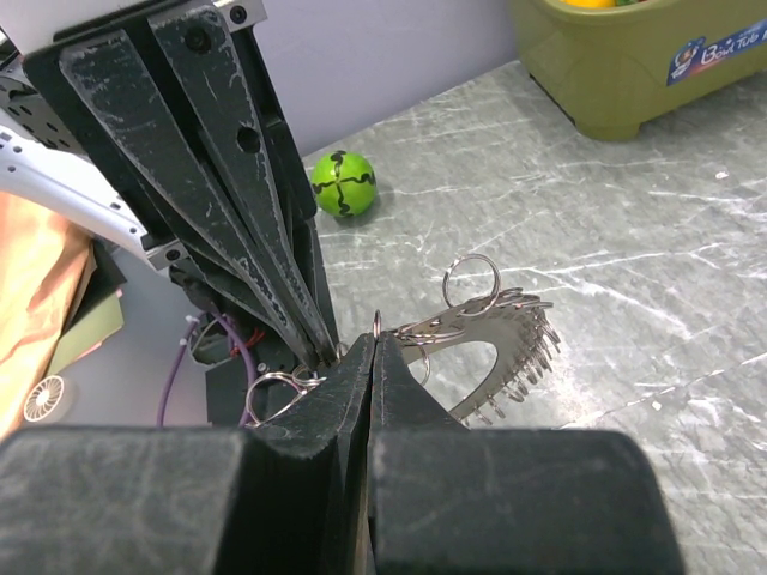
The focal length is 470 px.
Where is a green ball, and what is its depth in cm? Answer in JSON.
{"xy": [342, 176], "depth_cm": 55.3}
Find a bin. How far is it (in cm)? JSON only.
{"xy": [616, 66], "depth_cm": 45.1}
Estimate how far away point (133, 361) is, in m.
0.60
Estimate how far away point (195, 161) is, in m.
0.16
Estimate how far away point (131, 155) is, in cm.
14.9
